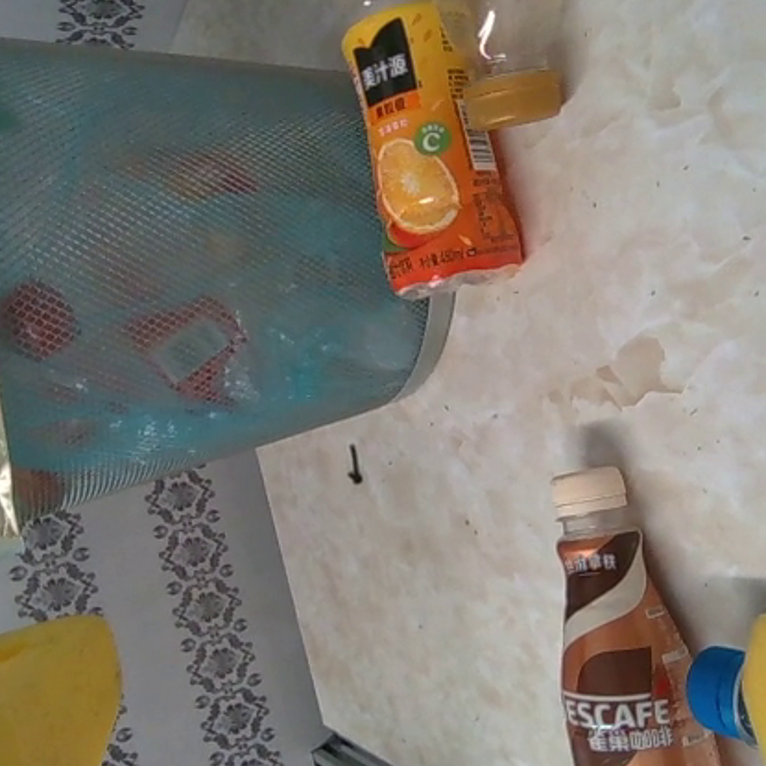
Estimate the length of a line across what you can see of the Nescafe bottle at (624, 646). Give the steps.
Physical span: about 4.9 cm
Endpoints: (564, 659), (679, 635)
Apparent span = sqrt((679 - 564)^2 + (659 - 635)^2) = 117 px
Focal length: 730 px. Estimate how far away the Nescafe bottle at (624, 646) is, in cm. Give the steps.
Distance from the camera = focal length * physical span / apparent span = 730 * 4.9 / 117 = 30.6 cm
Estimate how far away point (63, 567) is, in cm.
69.8
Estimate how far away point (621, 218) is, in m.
0.301
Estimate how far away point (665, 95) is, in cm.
27.3
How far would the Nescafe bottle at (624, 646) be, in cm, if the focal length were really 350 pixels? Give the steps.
Distance from the camera = focal length * physical span / apparent span = 350 * 4.9 / 117 = 14.7 cm
